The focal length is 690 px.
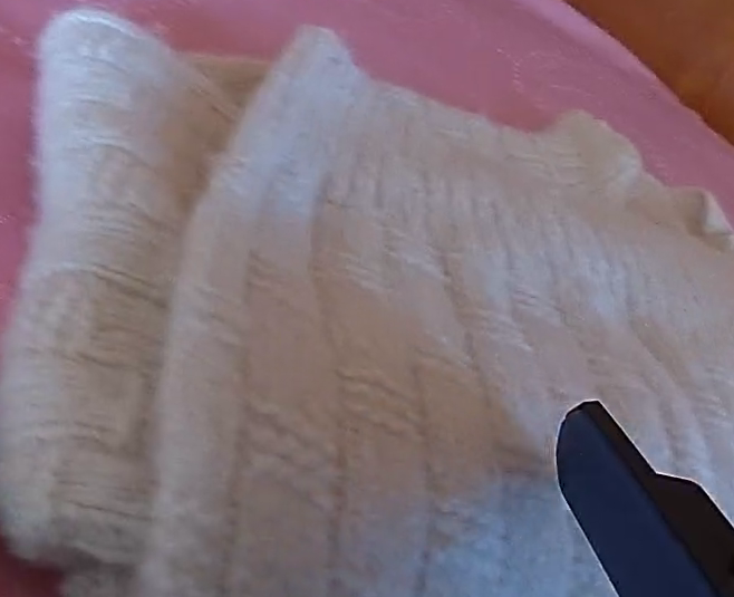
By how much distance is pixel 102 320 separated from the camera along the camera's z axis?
10.6 centimetres

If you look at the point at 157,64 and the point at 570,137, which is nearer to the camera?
the point at 157,64

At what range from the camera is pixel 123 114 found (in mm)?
137

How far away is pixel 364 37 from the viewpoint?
0.28m

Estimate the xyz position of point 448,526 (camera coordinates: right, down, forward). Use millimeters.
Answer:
(14, 37, 108)

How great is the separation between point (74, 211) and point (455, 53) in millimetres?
252

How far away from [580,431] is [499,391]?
0.02 metres

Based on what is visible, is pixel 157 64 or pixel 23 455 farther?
pixel 157 64

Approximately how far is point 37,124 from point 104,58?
0.02 m

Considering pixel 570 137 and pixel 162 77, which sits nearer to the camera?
pixel 162 77

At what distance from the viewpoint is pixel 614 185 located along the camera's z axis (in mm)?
262

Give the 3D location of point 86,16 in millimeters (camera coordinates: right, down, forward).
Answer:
(-70, -70, 152)

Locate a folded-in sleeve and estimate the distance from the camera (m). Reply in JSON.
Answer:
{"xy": [102, 256], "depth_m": 0.114}

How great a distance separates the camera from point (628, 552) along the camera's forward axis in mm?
92

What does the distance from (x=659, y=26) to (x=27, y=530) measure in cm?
64.8

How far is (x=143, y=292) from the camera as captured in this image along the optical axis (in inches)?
4.48

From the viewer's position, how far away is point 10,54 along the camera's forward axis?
0.526 feet

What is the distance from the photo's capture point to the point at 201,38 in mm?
218
